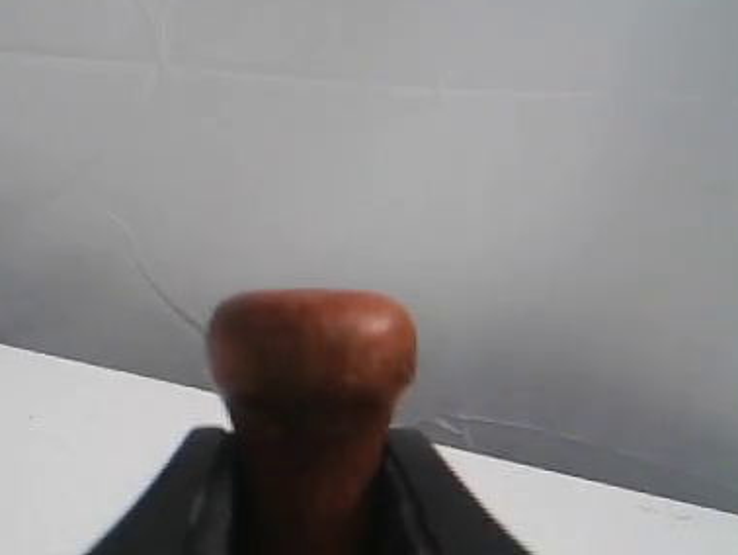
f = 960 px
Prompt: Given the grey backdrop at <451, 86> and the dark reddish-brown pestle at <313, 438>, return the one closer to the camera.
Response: the dark reddish-brown pestle

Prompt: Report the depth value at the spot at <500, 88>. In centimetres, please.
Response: 55.0 centimetres

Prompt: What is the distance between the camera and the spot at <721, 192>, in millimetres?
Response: 564 millimetres

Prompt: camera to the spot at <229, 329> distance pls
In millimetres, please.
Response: 104 millimetres

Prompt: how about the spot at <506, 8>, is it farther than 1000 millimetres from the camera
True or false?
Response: false

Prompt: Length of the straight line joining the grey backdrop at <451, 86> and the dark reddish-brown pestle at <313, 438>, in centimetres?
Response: 46.8 centimetres

